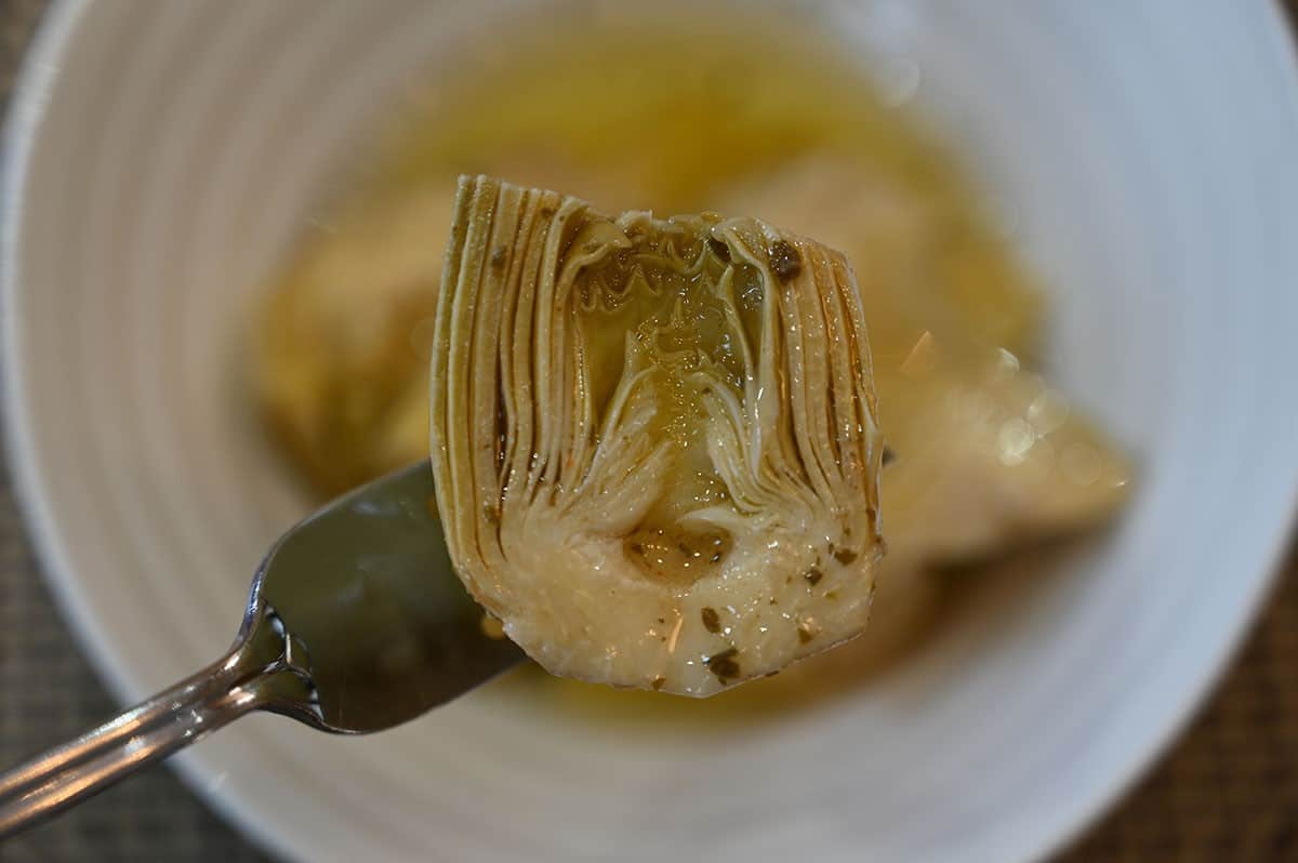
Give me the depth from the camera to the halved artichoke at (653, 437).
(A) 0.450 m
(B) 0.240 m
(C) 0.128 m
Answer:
C
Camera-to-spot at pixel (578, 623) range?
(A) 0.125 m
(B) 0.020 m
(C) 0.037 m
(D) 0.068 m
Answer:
A
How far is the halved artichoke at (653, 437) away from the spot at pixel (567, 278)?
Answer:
0.016 m
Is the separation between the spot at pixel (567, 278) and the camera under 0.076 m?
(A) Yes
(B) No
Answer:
B
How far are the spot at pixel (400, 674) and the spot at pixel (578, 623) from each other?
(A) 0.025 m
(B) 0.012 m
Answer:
A
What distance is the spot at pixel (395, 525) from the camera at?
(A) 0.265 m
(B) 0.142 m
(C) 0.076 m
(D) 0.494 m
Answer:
B
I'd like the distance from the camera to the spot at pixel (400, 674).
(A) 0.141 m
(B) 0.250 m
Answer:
A
